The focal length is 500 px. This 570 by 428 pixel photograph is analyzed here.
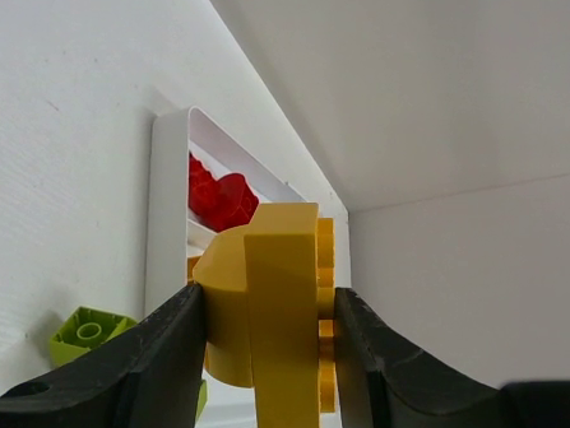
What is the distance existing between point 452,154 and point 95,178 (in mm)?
663

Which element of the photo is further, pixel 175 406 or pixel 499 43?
pixel 499 43

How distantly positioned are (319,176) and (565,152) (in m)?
0.423

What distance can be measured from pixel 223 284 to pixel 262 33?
1.826 ft

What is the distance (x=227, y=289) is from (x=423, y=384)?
7.5 cm

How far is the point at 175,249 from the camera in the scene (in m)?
0.373

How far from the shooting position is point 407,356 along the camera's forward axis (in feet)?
0.294

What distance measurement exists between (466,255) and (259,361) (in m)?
0.853

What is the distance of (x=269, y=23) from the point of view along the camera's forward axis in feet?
2.058

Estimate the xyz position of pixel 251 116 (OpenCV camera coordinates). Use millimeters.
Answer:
(-41, -120, 629)

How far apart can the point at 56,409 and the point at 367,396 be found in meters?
0.055

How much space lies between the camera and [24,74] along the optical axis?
0.311m

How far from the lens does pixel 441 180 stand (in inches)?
36.54

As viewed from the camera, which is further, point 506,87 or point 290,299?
point 506,87

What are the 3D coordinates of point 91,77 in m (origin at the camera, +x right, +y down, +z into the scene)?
(-0.140, -0.098, 0.367)

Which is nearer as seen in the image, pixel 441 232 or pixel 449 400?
pixel 449 400

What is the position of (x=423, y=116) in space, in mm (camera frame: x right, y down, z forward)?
(214, -149, 771)

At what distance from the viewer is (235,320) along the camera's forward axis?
14.1 centimetres

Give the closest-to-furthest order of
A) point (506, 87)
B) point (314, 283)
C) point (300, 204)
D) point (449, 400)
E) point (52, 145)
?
1. point (449, 400)
2. point (314, 283)
3. point (300, 204)
4. point (52, 145)
5. point (506, 87)

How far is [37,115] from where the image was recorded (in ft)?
1.029

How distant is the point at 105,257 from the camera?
0.344 metres

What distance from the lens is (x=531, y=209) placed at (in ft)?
2.984

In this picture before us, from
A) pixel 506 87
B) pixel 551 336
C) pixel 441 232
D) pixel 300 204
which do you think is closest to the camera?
pixel 300 204
